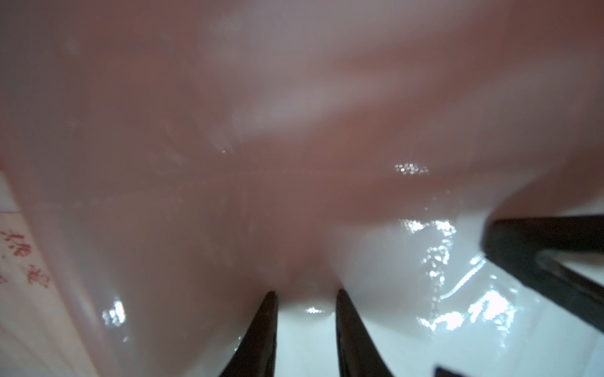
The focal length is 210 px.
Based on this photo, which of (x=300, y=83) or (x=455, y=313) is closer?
(x=300, y=83)

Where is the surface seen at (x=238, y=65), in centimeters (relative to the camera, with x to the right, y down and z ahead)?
(-2.1, -3.6, 6.8)

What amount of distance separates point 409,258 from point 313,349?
0.202 feet

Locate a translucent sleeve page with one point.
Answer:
[293,146]

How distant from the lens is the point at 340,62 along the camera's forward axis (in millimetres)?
65

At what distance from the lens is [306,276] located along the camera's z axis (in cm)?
9.0

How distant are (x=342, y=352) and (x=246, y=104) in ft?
0.304

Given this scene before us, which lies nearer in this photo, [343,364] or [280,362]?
[343,364]

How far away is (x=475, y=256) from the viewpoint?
0.080 m

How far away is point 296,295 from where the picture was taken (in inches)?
3.65

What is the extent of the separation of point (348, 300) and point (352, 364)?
2.4 centimetres

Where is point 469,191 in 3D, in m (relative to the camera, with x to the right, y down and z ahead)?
(0.056, 0.002, 0.071)

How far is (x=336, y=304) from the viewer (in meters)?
0.090

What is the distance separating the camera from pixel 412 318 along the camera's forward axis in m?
0.092

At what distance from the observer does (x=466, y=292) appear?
0.085 meters

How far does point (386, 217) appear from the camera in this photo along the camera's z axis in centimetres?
7.9

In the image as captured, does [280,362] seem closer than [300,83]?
No

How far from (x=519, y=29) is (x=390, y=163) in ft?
0.150
